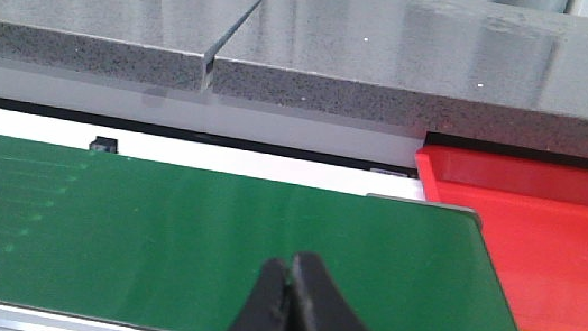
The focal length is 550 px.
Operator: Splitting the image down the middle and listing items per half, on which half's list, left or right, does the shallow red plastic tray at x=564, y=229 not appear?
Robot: left
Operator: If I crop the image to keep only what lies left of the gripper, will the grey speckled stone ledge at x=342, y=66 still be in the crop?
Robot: no
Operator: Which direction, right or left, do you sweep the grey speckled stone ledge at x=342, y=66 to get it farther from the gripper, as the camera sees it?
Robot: right
